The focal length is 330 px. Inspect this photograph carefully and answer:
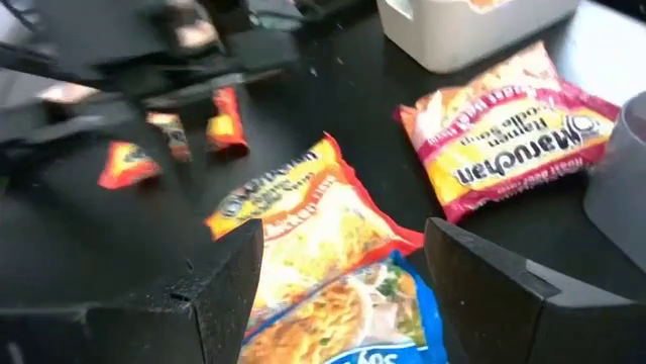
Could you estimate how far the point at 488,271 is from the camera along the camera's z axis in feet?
0.242

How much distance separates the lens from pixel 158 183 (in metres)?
0.341

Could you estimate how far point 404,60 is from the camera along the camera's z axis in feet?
1.181

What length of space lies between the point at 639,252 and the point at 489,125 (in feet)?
0.364

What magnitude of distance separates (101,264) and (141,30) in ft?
0.752

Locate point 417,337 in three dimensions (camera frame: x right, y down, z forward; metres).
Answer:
(0.050, 0.082, 0.170)

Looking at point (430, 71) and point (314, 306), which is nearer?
point (314, 306)

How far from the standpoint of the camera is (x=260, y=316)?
0.646 ft

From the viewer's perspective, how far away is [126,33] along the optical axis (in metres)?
0.158

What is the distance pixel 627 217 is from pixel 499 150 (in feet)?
0.252

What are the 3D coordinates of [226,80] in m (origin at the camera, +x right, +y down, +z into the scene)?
(-0.063, -0.066, 0.218)

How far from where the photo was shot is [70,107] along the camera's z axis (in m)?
0.206

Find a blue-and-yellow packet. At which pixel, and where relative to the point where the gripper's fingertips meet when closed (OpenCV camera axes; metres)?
(353, 313), offset (0.007, 0.053, 0.067)

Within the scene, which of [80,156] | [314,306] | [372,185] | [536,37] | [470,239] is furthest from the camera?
[80,156]

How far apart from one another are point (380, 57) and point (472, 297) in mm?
340

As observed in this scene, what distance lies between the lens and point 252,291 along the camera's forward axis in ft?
0.308

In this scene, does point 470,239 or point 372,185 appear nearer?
point 470,239

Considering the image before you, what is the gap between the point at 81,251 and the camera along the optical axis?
311 millimetres
